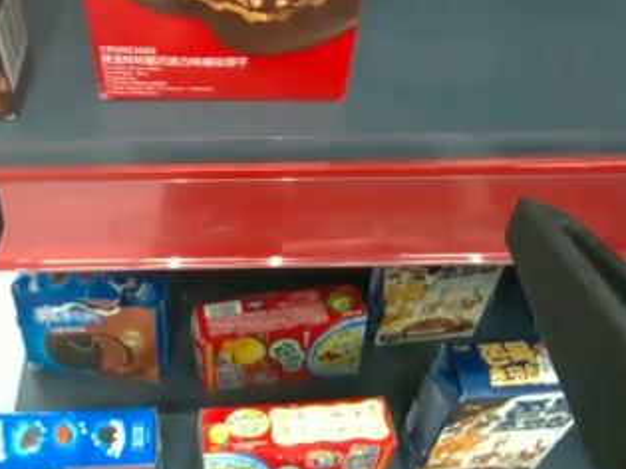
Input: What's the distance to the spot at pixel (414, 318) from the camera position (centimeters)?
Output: about 61.2cm
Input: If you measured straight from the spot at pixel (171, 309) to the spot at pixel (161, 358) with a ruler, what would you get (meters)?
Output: about 0.052m
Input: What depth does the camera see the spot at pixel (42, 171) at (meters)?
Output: about 0.218m
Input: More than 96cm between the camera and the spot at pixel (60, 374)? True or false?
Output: false
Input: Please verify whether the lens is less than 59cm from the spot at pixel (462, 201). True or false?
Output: true
